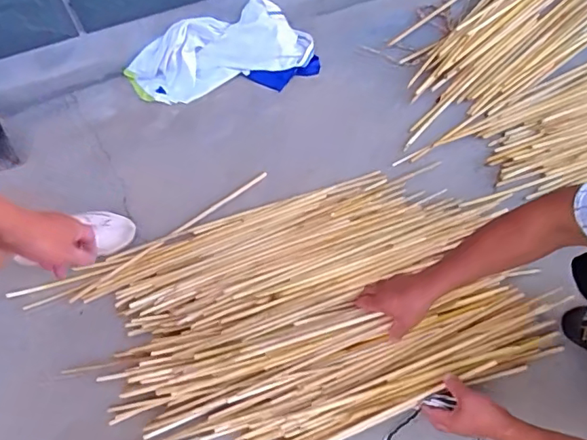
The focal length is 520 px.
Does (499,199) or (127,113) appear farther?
(127,113)

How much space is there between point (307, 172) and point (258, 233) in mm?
232

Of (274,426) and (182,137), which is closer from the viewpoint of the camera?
(274,426)

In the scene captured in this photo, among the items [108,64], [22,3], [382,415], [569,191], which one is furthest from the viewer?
[108,64]

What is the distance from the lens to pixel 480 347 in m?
0.96

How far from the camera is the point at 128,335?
3.289 ft

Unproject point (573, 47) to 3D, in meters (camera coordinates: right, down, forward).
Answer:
(0.697, -0.426, 1.336)

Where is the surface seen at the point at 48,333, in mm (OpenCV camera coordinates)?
(-491, 226, 1013)

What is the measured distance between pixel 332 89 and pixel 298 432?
0.81 meters

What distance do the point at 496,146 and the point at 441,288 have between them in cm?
50.3

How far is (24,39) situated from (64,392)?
2.541 feet

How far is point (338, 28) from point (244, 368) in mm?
867

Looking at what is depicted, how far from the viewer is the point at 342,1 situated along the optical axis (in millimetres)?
1339

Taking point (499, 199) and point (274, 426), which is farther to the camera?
point (499, 199)

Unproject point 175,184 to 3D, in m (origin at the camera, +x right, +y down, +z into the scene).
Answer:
(-0.293, -0.087, 1.285)

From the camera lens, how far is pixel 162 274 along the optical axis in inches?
41.25

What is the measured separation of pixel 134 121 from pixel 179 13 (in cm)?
28.0

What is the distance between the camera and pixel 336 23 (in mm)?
1331

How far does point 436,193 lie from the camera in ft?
3.74

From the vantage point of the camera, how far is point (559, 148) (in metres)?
1.18

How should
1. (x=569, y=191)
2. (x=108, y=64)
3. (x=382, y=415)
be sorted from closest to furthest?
(x=569, y=191) → (x=382, y=415) → (x=108, y=64)

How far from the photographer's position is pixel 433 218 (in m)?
1.11

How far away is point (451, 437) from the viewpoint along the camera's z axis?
940mm
